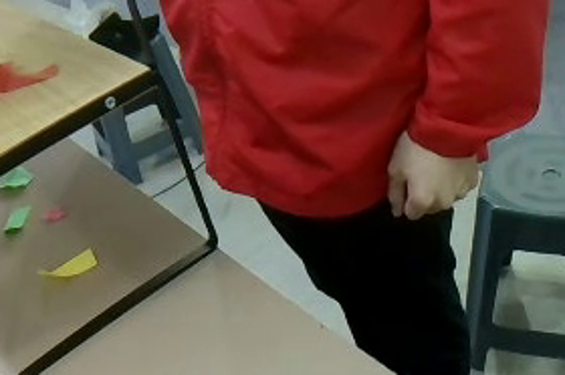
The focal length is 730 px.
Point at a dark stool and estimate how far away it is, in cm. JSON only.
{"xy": [551, 190], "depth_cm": 128.4}
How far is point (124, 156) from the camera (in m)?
2.253
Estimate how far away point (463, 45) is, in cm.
53.3
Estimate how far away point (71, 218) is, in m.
0.637
